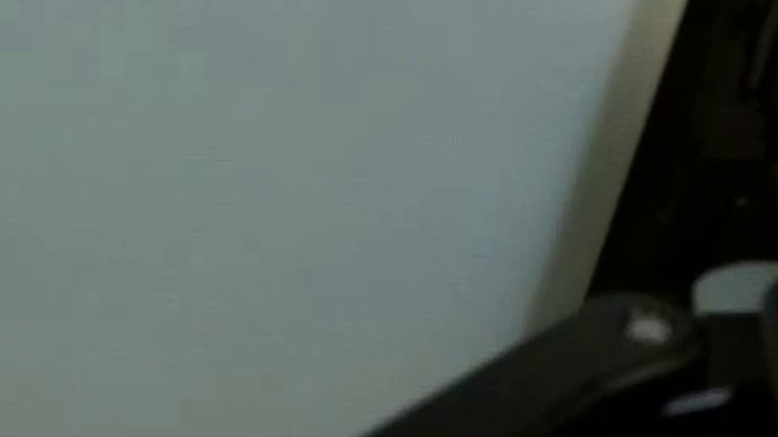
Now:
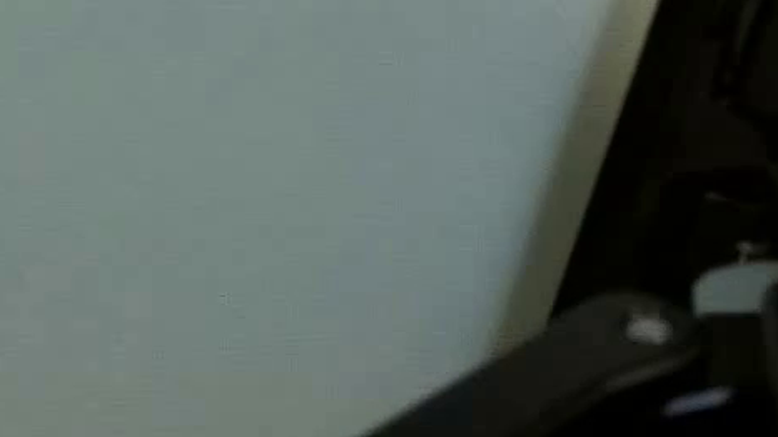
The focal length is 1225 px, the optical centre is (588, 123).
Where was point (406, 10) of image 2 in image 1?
[430, 13]
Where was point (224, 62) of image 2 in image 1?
[248, 66]
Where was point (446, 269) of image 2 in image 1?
[472, 271]
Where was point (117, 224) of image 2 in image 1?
[142, 228]
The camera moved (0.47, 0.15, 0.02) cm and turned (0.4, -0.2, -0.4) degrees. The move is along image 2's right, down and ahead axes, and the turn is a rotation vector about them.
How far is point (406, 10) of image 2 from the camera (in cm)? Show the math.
Match in image 1: (430, 13)
Lens distortion: small
Corrected for the turn = (430, 13) rotated by (-0.4, 0.2, 0.4) degrees = (435, 21)
Disparity in x = 435 − 406 = 29 px
Pixels from centre = 435 − 588 = -153 px
Depth = (focal length × move right − pixels from centre × move ahead) / disparity = (1225 × 0.47 − (-153) × 0.02) / 29 = (575.75 − (-3.06)) / 29 = 578.81 / 29 = 20.0 cm
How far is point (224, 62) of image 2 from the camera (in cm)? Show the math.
Match in image 1: (248, 66)
Lens distortion: small
Corrected for the turn = (248, 66) rotated by (-0.4, 0.2, 0.4) degrees = (253, 72)
Disparity in x = 253 − 224 = 29 px
Pixels from centre = 253 − 588 = -335 px
Depth = (focal length × move right − pixels from centre × move ahead) / disparity = (1225 × 0.47 − (-335) × 0.02) / 29 = (575.75 − (-6.7)) / 29 = 582.45 / 29 = 20.1 cm
